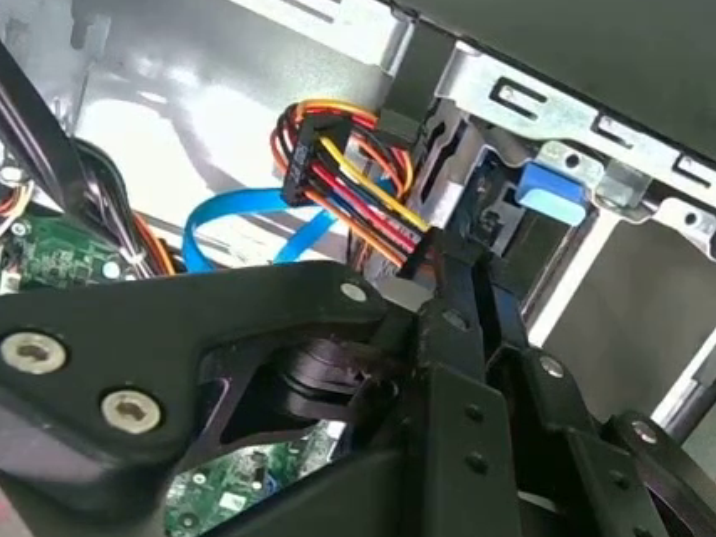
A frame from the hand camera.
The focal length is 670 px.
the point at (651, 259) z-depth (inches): 9.5
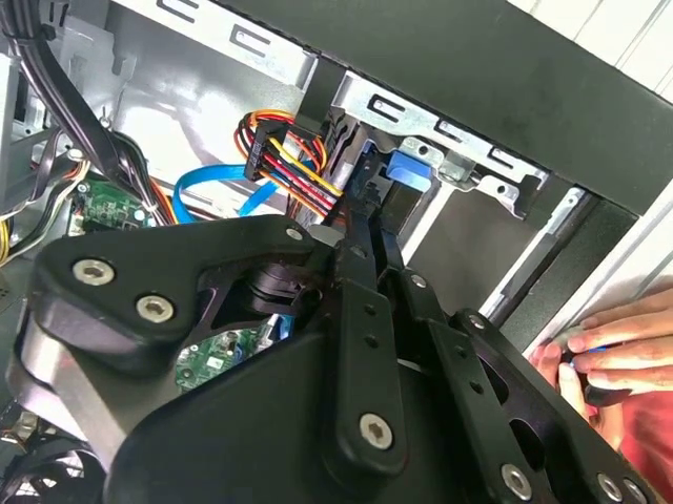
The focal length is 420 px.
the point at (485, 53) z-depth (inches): 5.0
